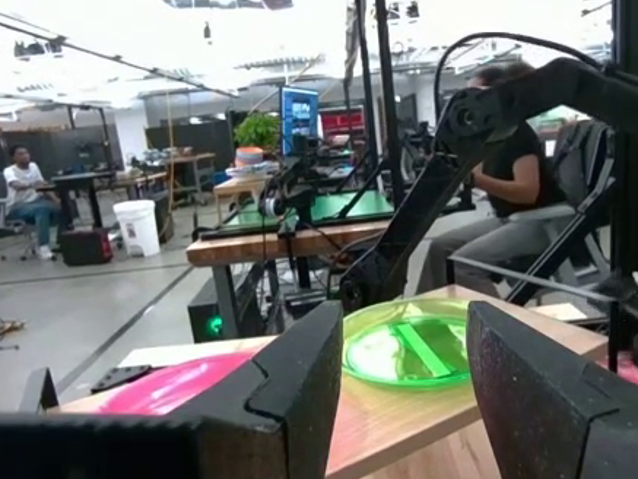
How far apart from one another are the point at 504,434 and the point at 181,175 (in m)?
5.79

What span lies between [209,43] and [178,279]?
250.0 cm

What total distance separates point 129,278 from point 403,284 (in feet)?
14.26

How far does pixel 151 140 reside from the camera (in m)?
5.42

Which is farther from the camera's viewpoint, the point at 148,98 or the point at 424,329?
the point at 148,98

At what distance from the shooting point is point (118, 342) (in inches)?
122.93

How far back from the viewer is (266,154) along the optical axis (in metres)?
2.28

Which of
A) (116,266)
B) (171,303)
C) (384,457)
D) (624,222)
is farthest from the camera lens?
(116,266)

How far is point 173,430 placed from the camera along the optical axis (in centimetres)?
3.6

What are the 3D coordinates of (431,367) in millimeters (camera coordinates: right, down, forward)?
(84, 95, 344)

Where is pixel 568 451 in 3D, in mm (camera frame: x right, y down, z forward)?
(34, 29, 60)

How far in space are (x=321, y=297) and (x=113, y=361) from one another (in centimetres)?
126.2

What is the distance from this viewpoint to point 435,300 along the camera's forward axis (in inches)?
17.91

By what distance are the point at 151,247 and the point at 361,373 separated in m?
5.25

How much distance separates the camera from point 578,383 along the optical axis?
2.47 inches

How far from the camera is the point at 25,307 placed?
4.03 metres

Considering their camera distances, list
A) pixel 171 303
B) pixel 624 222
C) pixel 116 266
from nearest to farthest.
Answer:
pixel 624 222 → pixel 171 303 → pixel 116 266

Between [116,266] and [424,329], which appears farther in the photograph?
[116,266]

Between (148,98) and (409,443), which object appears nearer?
(409,443)

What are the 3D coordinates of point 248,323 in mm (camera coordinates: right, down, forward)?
(-295, 360, 2071)

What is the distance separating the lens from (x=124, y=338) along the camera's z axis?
316.3 cm

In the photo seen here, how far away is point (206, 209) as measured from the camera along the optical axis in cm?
559.4

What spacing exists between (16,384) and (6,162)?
12.002ft
